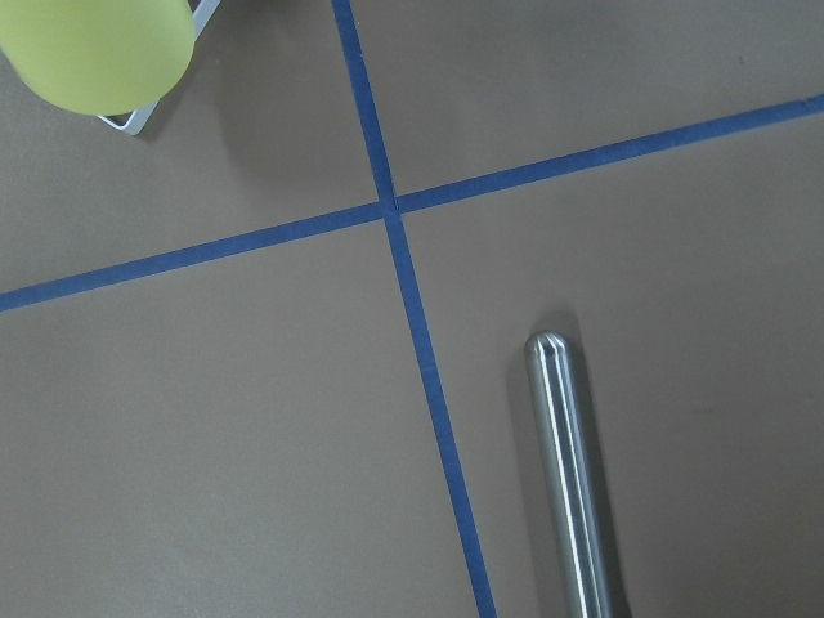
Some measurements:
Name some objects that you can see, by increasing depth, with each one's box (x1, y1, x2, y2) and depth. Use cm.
1. yellow-green cup: [0, 0, 194, 116]; 21.6 cm
2. silver metal rod: [525, 332, 612, 618]; 33.0 cm

